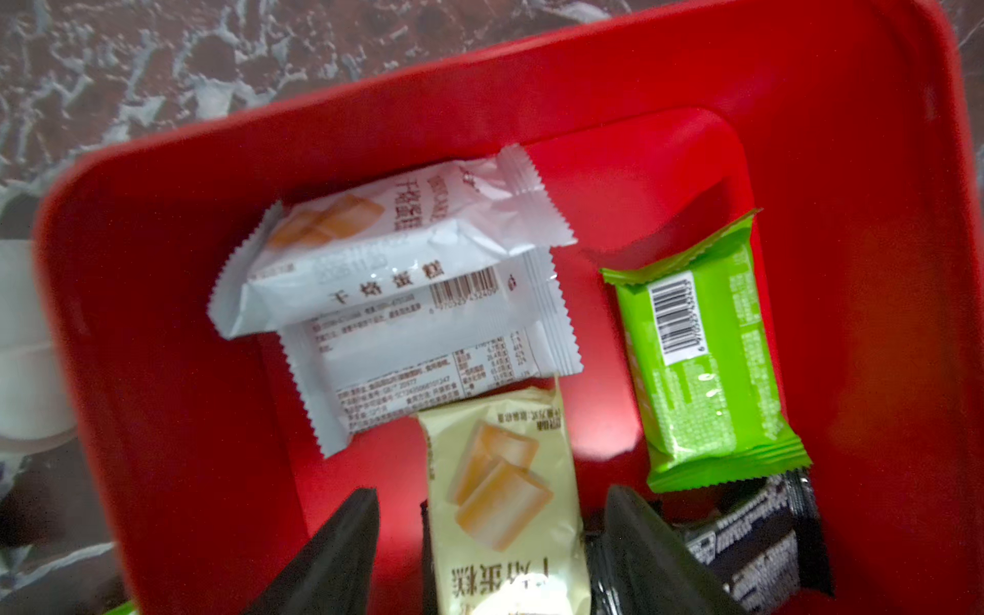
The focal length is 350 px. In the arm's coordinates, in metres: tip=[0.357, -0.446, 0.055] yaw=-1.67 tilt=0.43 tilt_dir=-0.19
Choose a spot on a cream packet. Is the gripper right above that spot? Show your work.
Cream packet: at (511, 564)
Where the gripper would land: (490, 486)
Error right in the image ≈ 0.007 m
Error up in the image ≈ -0.019 m
Image right, in the arm's axes = (cos(yaw), sin(yaw)) = (cos(-1.67), sin(-1.67)) = (-0.099, -0.995)
Image up, in the arm's axes = (-sin(yaw), cos(yaw)) = (0.995, -0.099)
Move = error right * image right + error up * image up = 0.007 * (-0.099, -0.995) + (-0.019) * (0.995, -0.099) = (-0.020, -0.005) m
Goal = tip + move = (0.357, -0.446) + (-0.020, -0.005) = (0.337, -0.451) m
Length of the move = sqrt((-0.020)^2 + (-0.005)^2) = 0.021 m
Lined up (within 0.02 m)? 0.021 >= 0.02, so no
